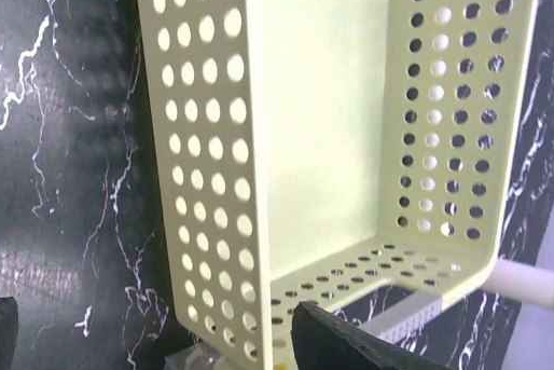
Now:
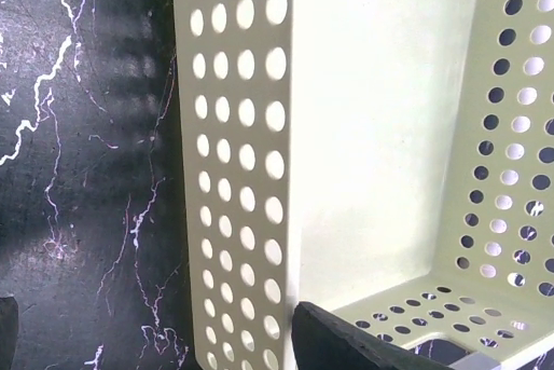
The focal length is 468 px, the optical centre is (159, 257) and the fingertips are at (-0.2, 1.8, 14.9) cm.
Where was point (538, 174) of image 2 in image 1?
[454, 134]
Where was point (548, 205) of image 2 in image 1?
[465, 160]
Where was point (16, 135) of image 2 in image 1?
[4, 106]
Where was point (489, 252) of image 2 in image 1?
[423, 208]
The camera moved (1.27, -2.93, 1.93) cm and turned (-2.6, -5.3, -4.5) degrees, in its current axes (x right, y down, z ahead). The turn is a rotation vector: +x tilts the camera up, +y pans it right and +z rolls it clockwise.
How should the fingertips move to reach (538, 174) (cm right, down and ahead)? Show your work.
Match in image 1: (454, 134)
Lens distortion: small
Corrected for the turn = (454, 134) rotated by (2.6, 5.3, 4.5) degrees = (533, 129)
Disparity in y = 129 - 174 = -45 px
Pixels from centre = 129 - 257 = -128 px
Depth = (focal length · move down - pixels from centre · move ahead) / disparity = (468 · (-2.93) - (-128) · 1.93) / (-45) = (-1371.24 - (-247.04)) / (-45) = -1124.2 / (-45) = 25.0 cm
Right of the camera ≈ 20.6 cm
Down from the camera ≈ -4.5 cm
Offset = (right, down, depth) - fingertips = (20.6, -4.5, 25.0) - (-0.2, 1.8, 14.9) = (20.8, -6.3, 10.1) cm
Is that point where the fingertips would close? no
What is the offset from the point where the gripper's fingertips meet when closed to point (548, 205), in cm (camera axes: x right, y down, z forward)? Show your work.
Match in image 1: (465, 160)
Lens distortion: small
Corrected for the turn = (465, 160) rotated by (2.6, 5.3, 4.5) degrees = (543, 158)
Disparity in y = 158 - 205 = -47 px
Pixels from centre = 158 - 257 = -99 px
Depth = (focal length · move down - pixels from centre · move ahead) / disparity = (468 · (-2.93) - (-99) · 1.93) / (-47) = (-1371.24 - (-191.07)) / (-47) = -1180.17 / (-47) = 25.1 cm
Right of the camera ≈ 21.2 cm
Down from the camera ≈ -2.8 cm
Offset = (right, down, depth) - fingertips = (21.2, -2.8, 25.1) - (-0.2, 1.8, 14.9) = (21.4, -4.6, 10.2) cm
Is that point where the fingertips would close? no
